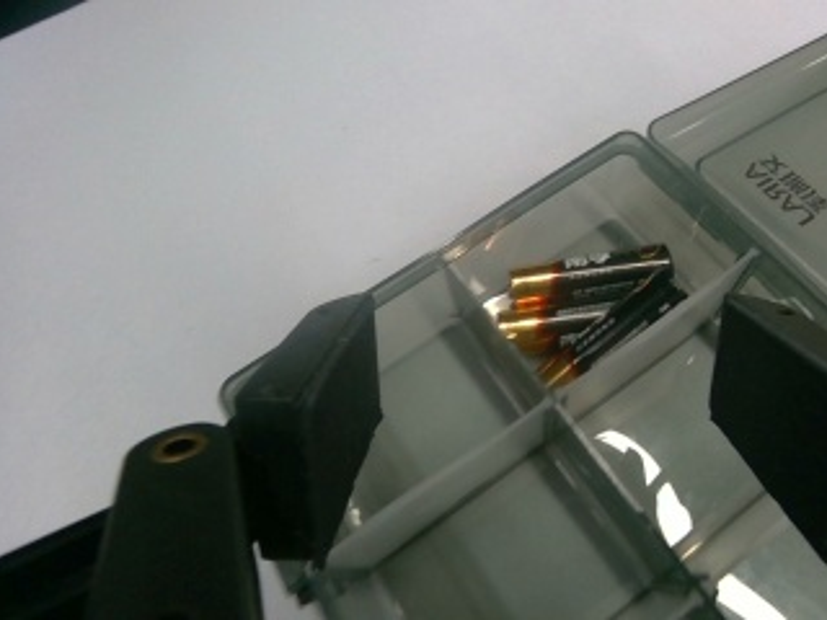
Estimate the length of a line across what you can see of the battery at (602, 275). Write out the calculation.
True size: about 4.9 cm
Endpoints: (509, 290), (670, 265)
Apparent size = sqrt((670 - 509)^2 + (290 - 265)^2) = 163 px
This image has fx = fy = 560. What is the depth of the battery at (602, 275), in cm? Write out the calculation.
Depth = focal length * true size / apparent size = 560 * 4.9 / 163 = 16.8 cm
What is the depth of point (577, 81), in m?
0.221
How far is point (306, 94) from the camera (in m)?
0.228
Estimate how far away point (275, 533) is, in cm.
7.2
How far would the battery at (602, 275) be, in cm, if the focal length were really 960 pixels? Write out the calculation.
Depth = focal length * true size / apparent size = 960 * 4.9 / 163 = 28.9 cm
